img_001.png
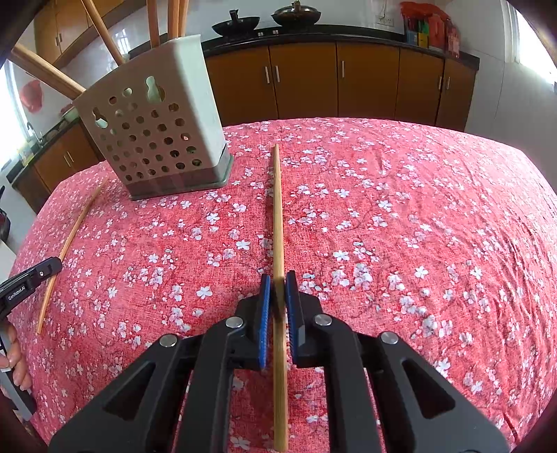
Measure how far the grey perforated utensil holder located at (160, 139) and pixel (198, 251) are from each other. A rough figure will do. 10 centimetres.
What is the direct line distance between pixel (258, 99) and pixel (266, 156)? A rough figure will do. 112 centimetres.
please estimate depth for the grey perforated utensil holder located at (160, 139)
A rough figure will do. 16 centimetres.
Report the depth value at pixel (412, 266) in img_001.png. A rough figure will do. 12 centimetres.
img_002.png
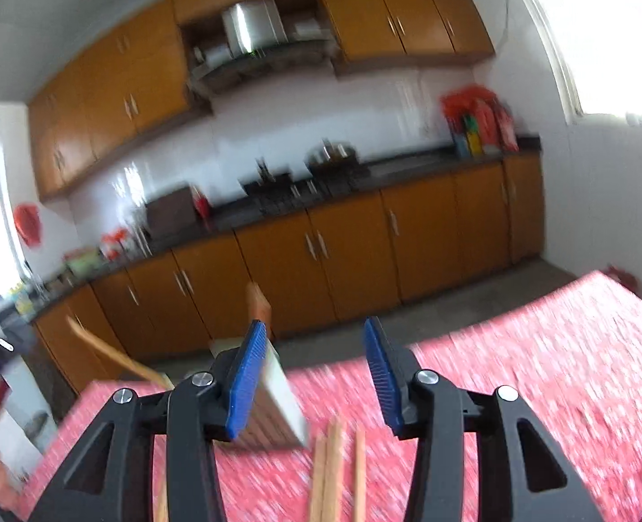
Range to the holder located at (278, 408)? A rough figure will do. 26 centimetres.
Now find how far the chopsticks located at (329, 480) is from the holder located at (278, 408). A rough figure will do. 11 centimetres.
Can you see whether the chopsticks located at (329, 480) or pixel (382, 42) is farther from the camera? Pixel (382, 42).
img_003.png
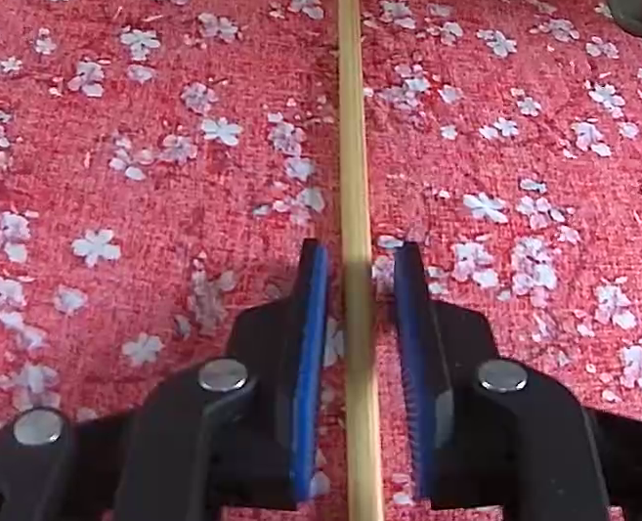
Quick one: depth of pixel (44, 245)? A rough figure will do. 13 centimetres.
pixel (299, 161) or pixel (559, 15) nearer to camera Pixel (299, 161).
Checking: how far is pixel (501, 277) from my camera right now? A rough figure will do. 14 centimetres.
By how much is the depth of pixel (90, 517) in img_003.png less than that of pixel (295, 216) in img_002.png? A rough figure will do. 126 centimetres.
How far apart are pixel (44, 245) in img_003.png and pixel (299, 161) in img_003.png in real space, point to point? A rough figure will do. 7 centimetres.
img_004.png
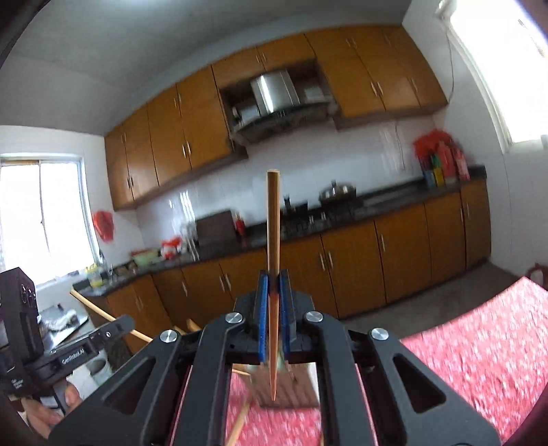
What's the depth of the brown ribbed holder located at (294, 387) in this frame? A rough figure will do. 26 centimetres.
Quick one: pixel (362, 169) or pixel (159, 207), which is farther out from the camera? Pixel (159, 207).
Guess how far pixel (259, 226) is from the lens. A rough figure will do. 198 centimetres.
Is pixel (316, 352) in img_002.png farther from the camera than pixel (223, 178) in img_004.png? No.
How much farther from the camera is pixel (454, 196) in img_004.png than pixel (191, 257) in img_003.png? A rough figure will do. 99 centimetres.
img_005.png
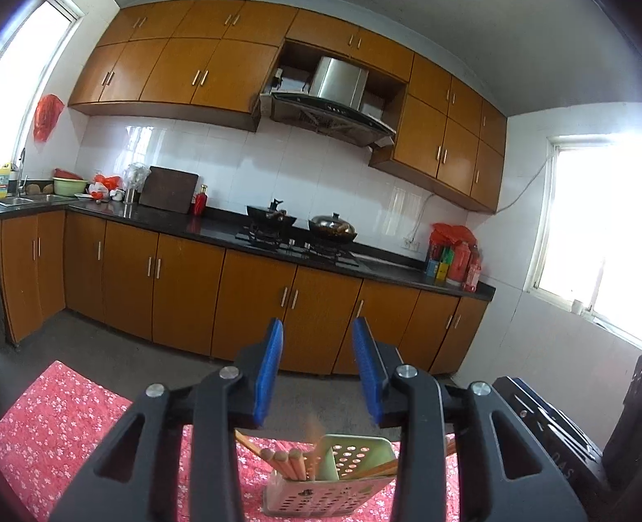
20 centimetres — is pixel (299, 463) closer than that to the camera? Yes.
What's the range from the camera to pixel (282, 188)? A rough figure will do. 174 centimetres.
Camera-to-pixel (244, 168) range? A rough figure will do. 165 centimetres.
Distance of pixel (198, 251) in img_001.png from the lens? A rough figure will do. 15 centimetres.
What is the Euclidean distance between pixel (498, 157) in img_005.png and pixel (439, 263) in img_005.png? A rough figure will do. 112 centimetres.
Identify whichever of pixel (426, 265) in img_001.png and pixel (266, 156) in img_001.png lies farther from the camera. Pixel (266, 156) in img_001.png.
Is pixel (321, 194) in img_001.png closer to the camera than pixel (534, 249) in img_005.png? Yes.
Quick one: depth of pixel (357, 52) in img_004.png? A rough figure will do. 128 centimetres.
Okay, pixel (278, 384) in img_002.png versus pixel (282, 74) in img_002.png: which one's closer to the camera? Pixel (278, 384) in img_002.png.
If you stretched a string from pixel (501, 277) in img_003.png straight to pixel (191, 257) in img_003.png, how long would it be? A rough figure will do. 7 centimetres.
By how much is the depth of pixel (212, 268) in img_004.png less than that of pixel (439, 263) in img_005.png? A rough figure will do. 40 centimetres.
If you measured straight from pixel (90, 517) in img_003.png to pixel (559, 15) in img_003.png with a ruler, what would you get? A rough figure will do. 20 centimetres.
